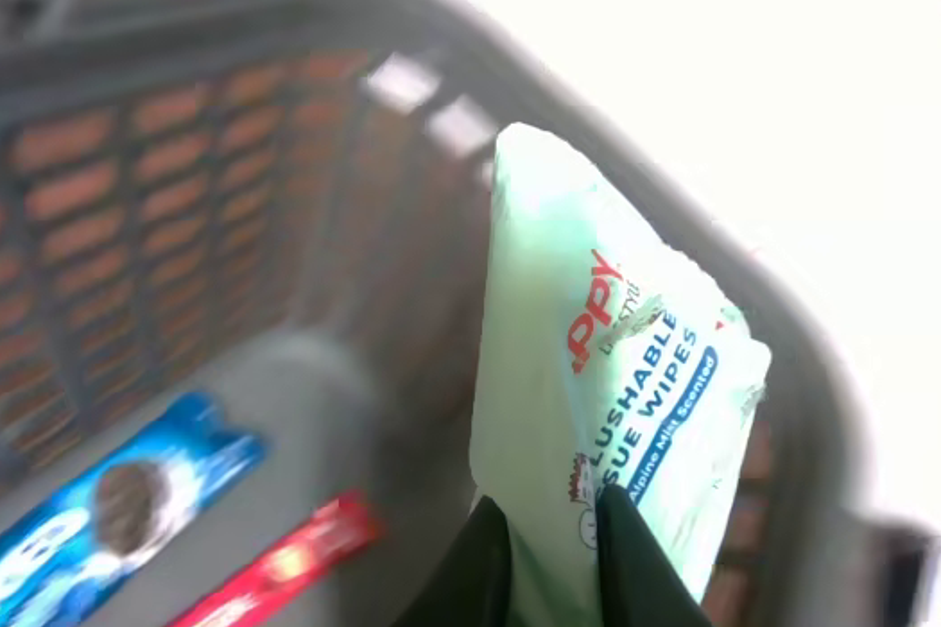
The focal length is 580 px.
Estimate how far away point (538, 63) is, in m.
0.255
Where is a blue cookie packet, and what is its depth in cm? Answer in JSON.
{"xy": [99, 518], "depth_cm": 27.8}
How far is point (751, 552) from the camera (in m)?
0.212
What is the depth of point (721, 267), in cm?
25.7
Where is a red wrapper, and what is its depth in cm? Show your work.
Pixel: (273, 574)
Edges: (255, 559), (287, 602)
Size in pixels = √((287 − 255)² + (602 − 559)²) = 54 px
Physical size ≈ 2.9 cm
Distance from the camera = focal length × physical size ÷ size in pixels = 580 × 2.9 ÷ 54 = 31.1 cm
